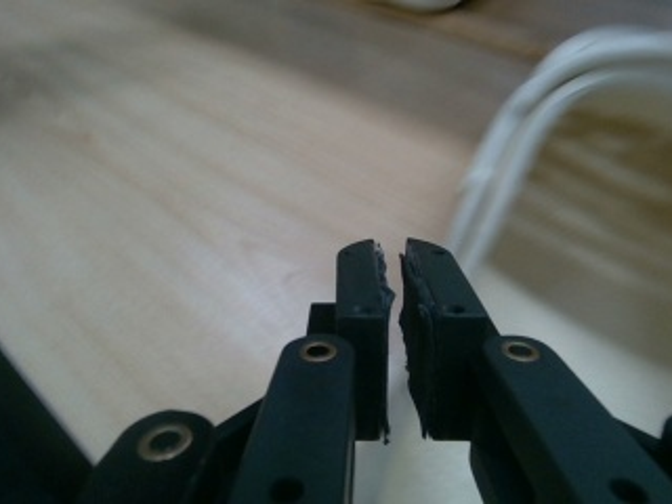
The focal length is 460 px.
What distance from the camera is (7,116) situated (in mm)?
307

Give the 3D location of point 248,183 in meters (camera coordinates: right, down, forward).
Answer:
(-0.047, -0.037, 0.247)

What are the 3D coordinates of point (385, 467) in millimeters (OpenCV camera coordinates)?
(17, 73, 154)

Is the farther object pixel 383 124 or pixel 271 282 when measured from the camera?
pixel 383 124

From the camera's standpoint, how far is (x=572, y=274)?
0.196m

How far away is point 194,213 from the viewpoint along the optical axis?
0.237 meters

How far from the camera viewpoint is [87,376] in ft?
0.604

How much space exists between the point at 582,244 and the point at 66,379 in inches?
8.99

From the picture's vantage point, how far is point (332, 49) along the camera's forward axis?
330 mm

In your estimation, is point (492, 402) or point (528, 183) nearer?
point (492, 402)

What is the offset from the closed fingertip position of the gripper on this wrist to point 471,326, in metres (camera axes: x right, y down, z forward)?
(0.009, 0.006, -0.038)

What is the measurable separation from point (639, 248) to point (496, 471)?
0.590ft

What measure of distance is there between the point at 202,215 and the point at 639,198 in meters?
0.219

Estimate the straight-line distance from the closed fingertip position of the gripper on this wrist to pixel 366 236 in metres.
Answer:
0.107

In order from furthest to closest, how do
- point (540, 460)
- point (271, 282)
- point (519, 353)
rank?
point (271, 282)
point (519, 353)
point (540, 460)

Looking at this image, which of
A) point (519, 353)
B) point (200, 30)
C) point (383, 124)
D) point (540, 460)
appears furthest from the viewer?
point (200, 30)

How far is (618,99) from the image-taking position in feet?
0.404

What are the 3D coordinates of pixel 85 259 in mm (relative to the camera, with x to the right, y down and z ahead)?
(-121, 3, 223)

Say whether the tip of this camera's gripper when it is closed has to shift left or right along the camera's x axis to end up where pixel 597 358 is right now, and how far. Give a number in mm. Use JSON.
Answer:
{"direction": "right", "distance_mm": 88}

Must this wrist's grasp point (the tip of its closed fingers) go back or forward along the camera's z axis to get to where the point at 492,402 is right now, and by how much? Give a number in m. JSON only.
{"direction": "back", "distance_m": 0.047}

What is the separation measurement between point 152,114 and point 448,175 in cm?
19.1

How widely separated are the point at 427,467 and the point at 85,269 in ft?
0.576

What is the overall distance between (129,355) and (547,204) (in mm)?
203

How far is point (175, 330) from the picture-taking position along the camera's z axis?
194mm

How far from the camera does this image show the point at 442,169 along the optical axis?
243 mm

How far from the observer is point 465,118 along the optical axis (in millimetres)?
269

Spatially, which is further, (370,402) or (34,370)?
(34,370)
